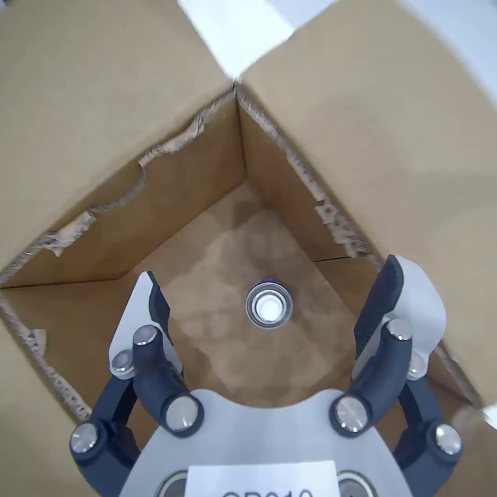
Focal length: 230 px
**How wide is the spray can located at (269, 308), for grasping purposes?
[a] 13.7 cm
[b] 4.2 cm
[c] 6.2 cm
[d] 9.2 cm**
b

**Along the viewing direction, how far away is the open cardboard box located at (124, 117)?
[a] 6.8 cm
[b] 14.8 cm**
b

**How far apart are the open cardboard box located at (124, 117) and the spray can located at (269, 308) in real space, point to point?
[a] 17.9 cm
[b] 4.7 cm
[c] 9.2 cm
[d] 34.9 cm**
a

